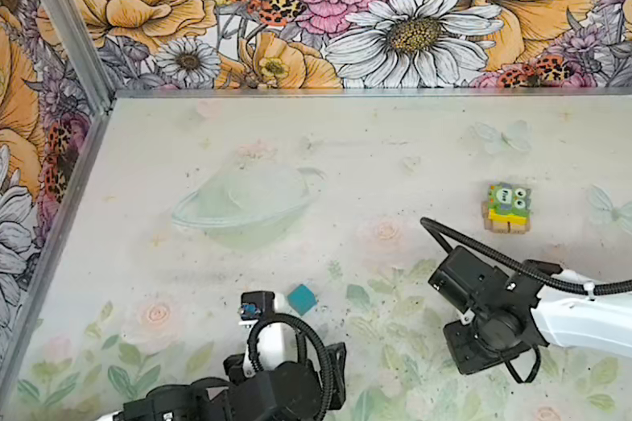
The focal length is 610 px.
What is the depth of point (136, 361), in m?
0.887
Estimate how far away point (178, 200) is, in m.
1.074
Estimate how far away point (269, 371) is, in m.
0.564
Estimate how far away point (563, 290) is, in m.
0.591
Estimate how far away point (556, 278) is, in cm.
62.4
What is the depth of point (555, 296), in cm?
60.3
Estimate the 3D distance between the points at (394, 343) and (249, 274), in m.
0.257
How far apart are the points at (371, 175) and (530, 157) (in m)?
0.300
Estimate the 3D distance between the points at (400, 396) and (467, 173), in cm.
42.1
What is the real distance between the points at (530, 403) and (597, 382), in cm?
10.5
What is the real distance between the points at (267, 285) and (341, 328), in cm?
13.8
